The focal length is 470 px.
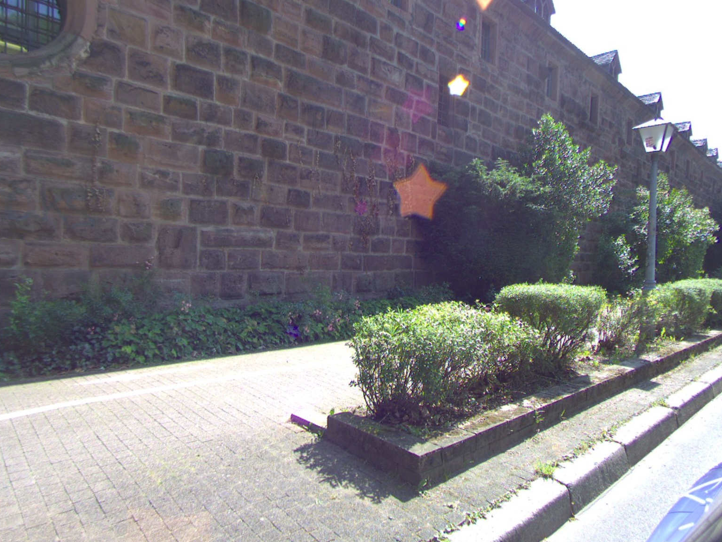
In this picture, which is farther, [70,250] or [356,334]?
[356,334]

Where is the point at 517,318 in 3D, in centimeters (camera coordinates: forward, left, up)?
(514, -166, -48)

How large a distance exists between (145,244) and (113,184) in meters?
0.95

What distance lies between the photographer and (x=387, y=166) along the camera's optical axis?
10.6 metres

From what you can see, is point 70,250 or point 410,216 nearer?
point 70,250

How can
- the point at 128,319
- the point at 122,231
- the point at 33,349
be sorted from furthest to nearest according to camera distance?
the point at 122,231, the point at 128,319, the point at 33,349

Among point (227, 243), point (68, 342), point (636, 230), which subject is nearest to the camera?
point (68, 342)

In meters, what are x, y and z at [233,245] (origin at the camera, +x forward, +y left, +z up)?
(7.86, 2.21, 0.42)

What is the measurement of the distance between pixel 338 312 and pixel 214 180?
3.01m

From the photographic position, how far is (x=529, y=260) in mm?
11907

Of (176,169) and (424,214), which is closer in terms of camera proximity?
(176,169)

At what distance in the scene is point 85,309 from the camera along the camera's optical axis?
19.1ft

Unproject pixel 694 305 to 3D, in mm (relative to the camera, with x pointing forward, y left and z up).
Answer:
(8113, -5461, -546)

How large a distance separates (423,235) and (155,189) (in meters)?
6.67

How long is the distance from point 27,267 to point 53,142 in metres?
1.61

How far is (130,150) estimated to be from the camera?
6.53m

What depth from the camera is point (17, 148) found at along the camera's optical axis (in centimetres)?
558

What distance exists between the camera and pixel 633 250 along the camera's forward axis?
61.5 ft

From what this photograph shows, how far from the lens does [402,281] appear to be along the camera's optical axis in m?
10.8

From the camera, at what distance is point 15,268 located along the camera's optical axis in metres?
5.63

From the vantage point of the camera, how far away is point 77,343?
529 cm

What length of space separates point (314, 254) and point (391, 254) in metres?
2.29

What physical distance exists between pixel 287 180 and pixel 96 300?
3889mm
